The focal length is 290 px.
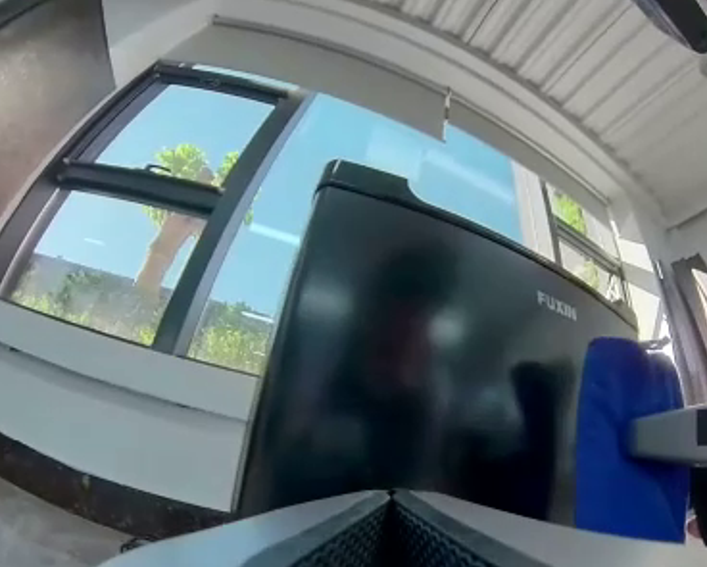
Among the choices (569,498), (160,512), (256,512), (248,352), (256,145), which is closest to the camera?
(256,512)

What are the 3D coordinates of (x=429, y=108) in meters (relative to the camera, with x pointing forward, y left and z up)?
(1.806, -0.465, 1.173)

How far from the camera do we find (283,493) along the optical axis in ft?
0.379

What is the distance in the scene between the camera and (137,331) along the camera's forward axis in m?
0.909

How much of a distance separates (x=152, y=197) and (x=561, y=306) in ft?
4.706

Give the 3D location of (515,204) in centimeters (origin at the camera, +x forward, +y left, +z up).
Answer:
(212.0, -126.1, 67.5)

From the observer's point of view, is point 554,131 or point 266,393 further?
point 554,131

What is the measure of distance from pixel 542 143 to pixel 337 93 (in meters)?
1.671

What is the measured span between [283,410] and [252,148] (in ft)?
4.557

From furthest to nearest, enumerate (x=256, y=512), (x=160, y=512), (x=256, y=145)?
(x=256, y=145)
(x=160, y=512)
(x=256, y=512)

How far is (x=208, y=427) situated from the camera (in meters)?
0.542

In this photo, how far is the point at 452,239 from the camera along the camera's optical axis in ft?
0.697

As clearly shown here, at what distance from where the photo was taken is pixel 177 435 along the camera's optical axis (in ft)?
1.707

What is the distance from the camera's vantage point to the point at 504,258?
0.219 metres

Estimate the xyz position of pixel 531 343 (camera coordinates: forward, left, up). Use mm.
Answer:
(190, -133, -41)

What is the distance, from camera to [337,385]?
0.480 feet

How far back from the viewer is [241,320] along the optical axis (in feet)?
3.468

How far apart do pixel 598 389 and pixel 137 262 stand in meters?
1.348

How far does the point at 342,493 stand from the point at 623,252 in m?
2.908

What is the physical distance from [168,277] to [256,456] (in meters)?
1.122

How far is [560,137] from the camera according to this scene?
1.966 metres

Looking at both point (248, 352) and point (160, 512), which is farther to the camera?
point (248, 352)

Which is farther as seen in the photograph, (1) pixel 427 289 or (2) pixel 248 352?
(2) pixel 248 352
